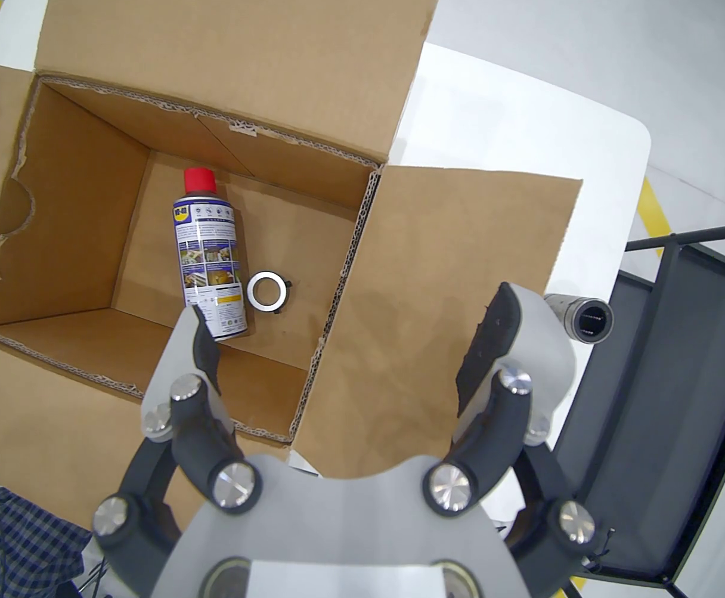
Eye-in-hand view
(1) From this vantage point, how far off is the point at (x=316, y=126)?
[A] 19.5 cm [B] 12.8 cm
Solution: A
(2) How much farther from the viewer is the point at (x=353, y=372) than the point at (x=559, y=507)?
[A] 7.2 cm [B] 14.0 cm
Solution: B
(3) What's the additional depth of the point at (x=640, y=76) compared with the point at (x=634, y=462)?
[A] 68.4 cm [B] 38.0 cm
Solution: B
(4) Verify: the point at (x=415, y=480) has smaller depth from the camera than the point at (x=397, y=52).
[A] Yes [B] No
Solution: A
(5) Estimate, in the real 3D scene, the distance from the point at (x=316, y=126) to the point at (x=559, y=507).
[A] 42.9 cm [B] 23.0 cm
Solution: B
